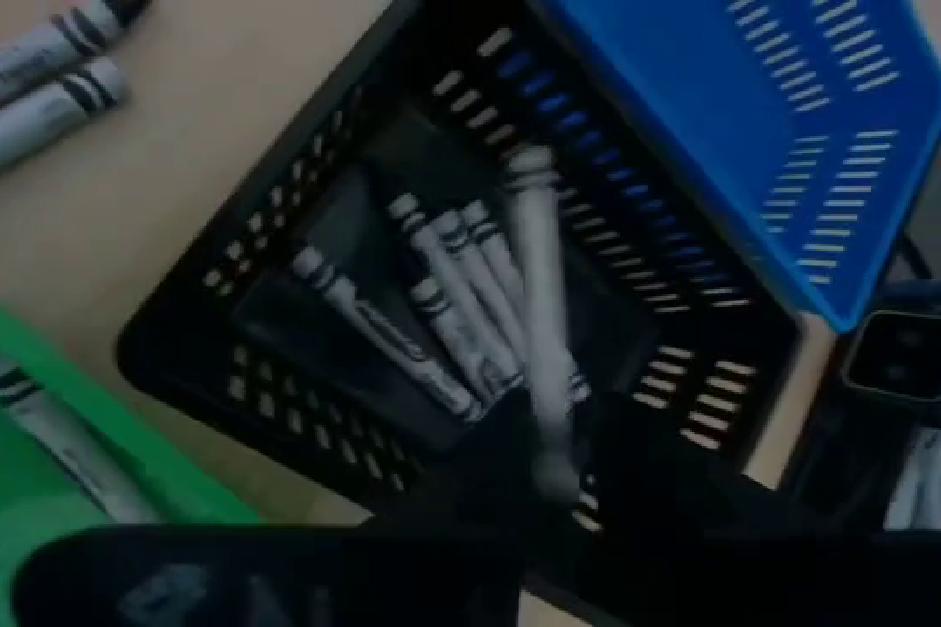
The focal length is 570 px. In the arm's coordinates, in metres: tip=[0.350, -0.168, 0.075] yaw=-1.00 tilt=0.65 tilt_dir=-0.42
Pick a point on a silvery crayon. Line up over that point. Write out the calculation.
Silvery crayon: pixel (68, 40)
Where the gripper would land: (422, 381)
Offset right in the picture ≈ -0.084 m
Offset up in the picture ≈ 0.081 m
Picture right, in the arm's axes = (cos(yaw), sin(yaw)) = (cos(-1.00), sin(-1.00)) = (0.540, -0.841)
Picture up, in the arm's axes = (-sin(yaw), cos(yaw)) = (0.841, 0.540)
Move = offset right × picture right + offset up × picture up = -0.084 × (0.540, -0.841) + 0.081 × (0.841, 0.540) = (0.023, 0.114) m
New position = tip + move = (0.350, -0.168) + (0.023, 0.114) = (0.373, -0.054) m
Distance to move = √(0.023² + 0.114²) = 0.116 m
Lined up before the move (within 0.02 m)? 0.116 ≥ 0.02, so no
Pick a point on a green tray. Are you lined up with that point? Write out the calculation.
Green tray: pixel (18, 504)
Where the gripper would land: (422, 381)
Offset right in the picture ≈ -0.095 m
Offset up in the picture ≈ -0.024 m
Picture right, in the arm's axes = (cos(yaw), sin(yaw)) = (cos(-1.00), sin(-1.00)) = (0.540, -0.841)
Picture up, in the arm's axes = (-sin(yaw), cos(yaw)) = (0.841, 0.540)
Move = offset right × picture right + offset up × picture up = -0.095 × (0.540, -0.841) + (-0.024) × (0.841, 0.540) = (-0.071, 0.067) m
New position = tip + move = (0.350, -0.168) + (-0.071, 0.067) = (0.279, -0.101) m
Distance to move = √((-0.071)² + 0.067²) = 0.098 m
Lined up (within 0.02 m)? 0.098 ≥ 0.02, so no
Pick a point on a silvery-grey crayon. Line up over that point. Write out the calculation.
Silvery-grey crayon: pixel (4, 138)
Where the gripper would land: (422, 381)
Offset right in the picture ≈ -0.095 m
Offset up in the picture ≈ 0.057 m
Picture right, in the arm's axes = (cos(yaw), sin(yaw)) = (cos(-1.00), sin(-1.00)) = (0.540, -0.841)
Picture up, in the arm's axes = (-sin(yaw), cos(yaw)) = (0.841, 0.540)
Move = offset right × picture right + offset up × picture up = -0.095 × (0.540, -0.841) + 0.057 × (0.841, 0.540) = (-0.003, 0.111) m
New position = tip + move = (0.350, -0.168) + (-0.003, 0.111) = (0.347, -0.057) m
Distance to move = √((-0.003)² + 0.111²) = 0.111 m
Lined up before the move (within 0.02 m)? 0.111 ≥ 0.02, so no
